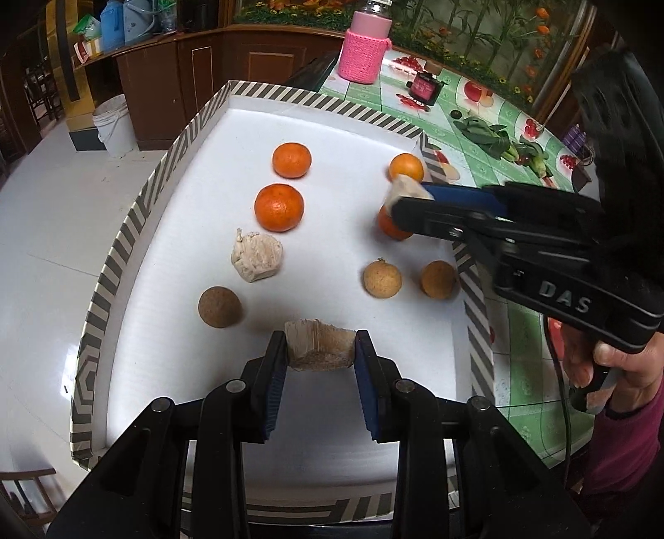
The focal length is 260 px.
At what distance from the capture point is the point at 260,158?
0.658ft

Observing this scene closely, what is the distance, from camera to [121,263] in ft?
0.353

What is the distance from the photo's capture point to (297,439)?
0.115 meters

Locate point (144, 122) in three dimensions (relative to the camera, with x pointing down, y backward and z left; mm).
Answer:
(-877, -1040, 1025)

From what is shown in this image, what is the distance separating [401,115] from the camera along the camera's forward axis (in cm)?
32.8

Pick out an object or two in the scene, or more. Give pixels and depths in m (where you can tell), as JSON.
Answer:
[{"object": "pink knit-sleeved bottle", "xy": [365, 45]}, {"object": "white tray", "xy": [332, 124], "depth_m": 0.244}, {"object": "white bucket", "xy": [113, 124]}, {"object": "green fruit-print tablecloth", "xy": [518, 393], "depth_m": 0.151}, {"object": "dark jar", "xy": [425, 88], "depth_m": 0.360}, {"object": "beige chunk", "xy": [320, 345], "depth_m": 0.101}]

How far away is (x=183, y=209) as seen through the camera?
15.9 cm

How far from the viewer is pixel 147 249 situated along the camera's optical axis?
5.44 inches

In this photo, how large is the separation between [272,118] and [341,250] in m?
0.172

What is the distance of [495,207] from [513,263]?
6.8cm

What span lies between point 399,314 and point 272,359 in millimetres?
101

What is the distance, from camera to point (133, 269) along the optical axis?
0.402 ft

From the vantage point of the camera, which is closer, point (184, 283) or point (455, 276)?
point (184, 283)

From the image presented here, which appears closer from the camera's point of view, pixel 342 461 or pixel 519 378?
pixel 342 461

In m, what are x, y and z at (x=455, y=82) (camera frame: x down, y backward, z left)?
(-0.461, -0.426, -0.330)

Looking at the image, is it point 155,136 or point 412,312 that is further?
point 155,136

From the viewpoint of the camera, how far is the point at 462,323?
6.22 inches

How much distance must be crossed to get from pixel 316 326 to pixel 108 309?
0.108 meters
